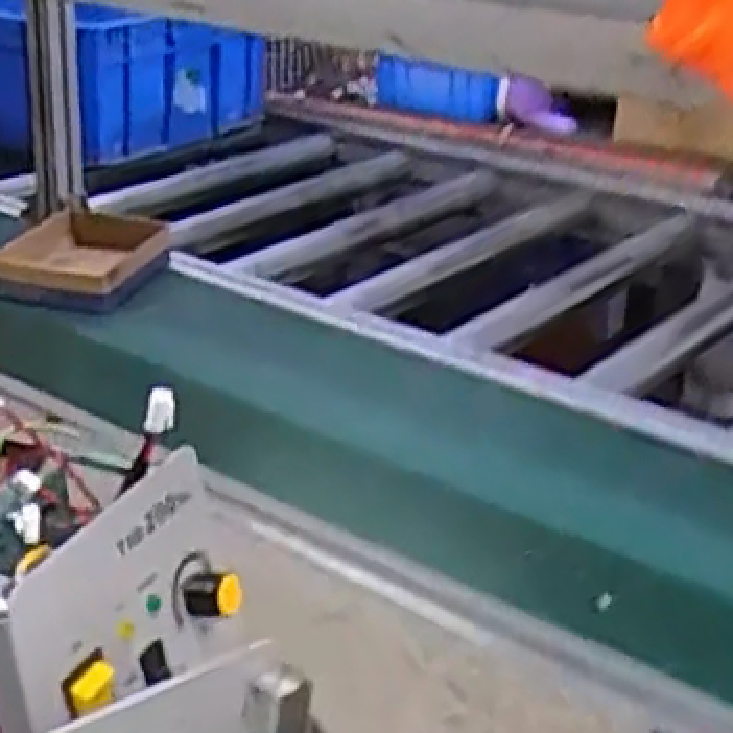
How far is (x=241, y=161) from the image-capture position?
1898mm

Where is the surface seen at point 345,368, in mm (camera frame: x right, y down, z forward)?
(-22, 2, 1257)

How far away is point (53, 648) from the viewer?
43.2cm

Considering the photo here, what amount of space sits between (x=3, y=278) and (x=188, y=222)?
1.308ft

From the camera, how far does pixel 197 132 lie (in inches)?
77.33

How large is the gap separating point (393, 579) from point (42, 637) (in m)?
0.46

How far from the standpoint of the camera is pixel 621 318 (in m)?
1.51

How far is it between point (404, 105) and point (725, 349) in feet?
1.99

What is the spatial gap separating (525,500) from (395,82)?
1.08m

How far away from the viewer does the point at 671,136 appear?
1.83m

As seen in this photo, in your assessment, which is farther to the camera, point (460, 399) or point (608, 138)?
point (608, 138)

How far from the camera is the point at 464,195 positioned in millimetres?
1794

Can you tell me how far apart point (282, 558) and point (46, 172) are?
106.3 centimetres

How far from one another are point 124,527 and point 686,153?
4.943ft

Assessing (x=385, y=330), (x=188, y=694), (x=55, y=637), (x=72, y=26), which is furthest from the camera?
(x=72, y=26)

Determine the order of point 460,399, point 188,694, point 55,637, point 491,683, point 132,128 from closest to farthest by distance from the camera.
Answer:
1. point 188,694
2. point 55,637
3. point 491,683
4. point 460,399
5. point 132,128

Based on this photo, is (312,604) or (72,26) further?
(72,26)

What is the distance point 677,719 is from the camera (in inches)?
29.77

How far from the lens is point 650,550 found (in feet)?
3.21

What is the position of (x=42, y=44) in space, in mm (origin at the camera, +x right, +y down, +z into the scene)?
(-416, -413, 1609)

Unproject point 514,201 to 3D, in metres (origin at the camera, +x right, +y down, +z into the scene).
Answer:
(0.208, -0.235, 1.854)

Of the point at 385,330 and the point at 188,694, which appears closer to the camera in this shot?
the point at 188,694

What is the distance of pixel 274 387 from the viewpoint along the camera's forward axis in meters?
1.25
